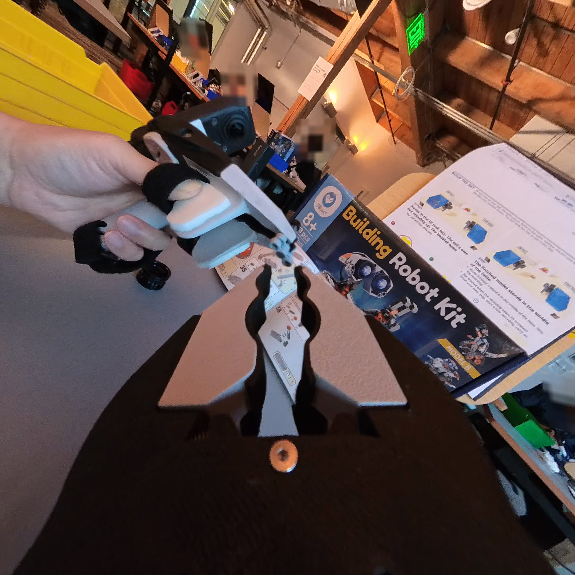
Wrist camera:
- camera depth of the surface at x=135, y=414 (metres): 0.062
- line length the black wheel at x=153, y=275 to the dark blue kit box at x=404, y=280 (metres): 0.292
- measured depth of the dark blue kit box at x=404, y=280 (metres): 0.291
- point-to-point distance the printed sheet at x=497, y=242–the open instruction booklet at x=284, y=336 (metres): 0.351
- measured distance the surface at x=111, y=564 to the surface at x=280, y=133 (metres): 2.511
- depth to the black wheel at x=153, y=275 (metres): 0.269
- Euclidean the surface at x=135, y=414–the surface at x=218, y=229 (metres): 0.145
